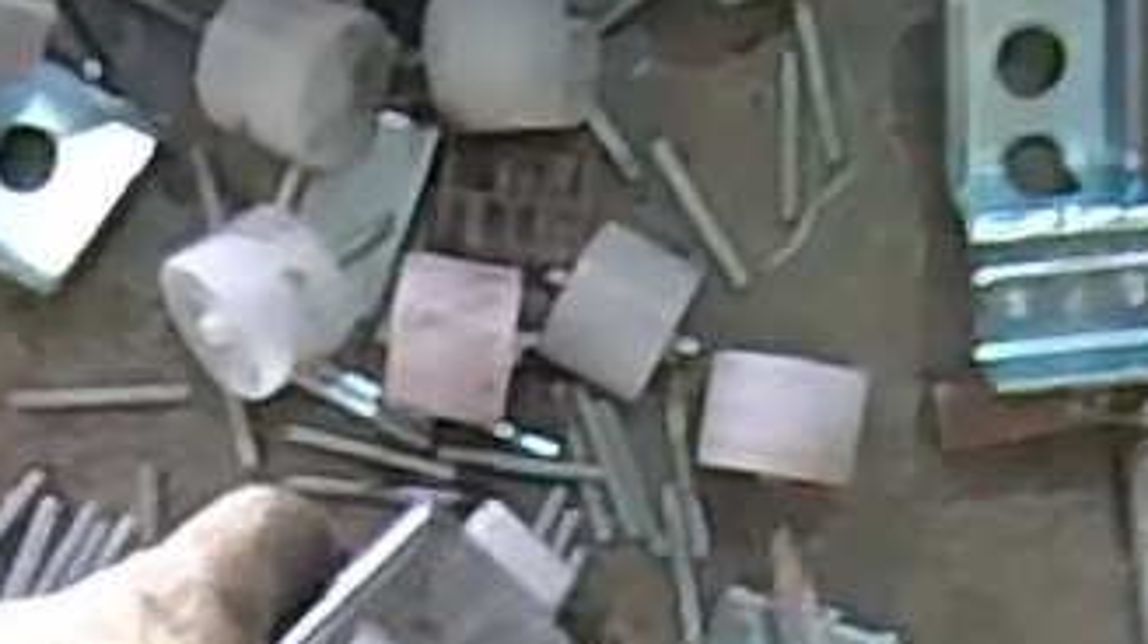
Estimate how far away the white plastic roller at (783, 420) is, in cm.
49.9
